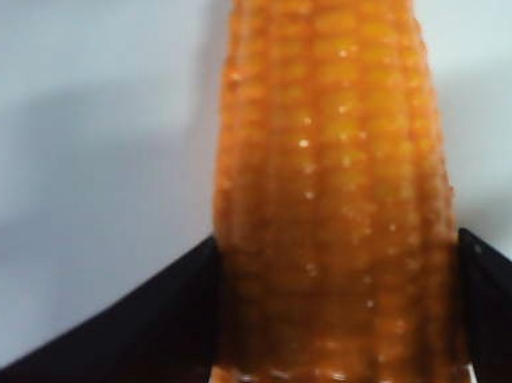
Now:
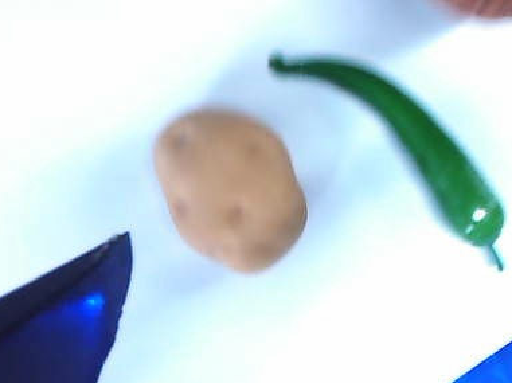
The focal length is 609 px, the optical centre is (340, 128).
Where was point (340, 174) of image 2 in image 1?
out of view
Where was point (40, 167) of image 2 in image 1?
out of view
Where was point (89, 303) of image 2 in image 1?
on the gripper
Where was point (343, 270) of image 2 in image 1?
out of view
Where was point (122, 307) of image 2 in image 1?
on the gripper
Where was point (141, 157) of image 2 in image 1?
out of view
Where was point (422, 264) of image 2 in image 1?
out of view
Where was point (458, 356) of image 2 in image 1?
out of view
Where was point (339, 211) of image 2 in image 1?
out of view
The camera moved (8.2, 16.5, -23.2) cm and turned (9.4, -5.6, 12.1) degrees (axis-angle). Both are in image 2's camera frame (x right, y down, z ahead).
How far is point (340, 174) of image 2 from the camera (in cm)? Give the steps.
In image 1: out of view, so can't triangulate
Depth ≈ 35.5 cm
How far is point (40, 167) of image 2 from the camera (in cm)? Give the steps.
In image 1: out of view, so can't triangulate
Depth ≈ 35.1 cm
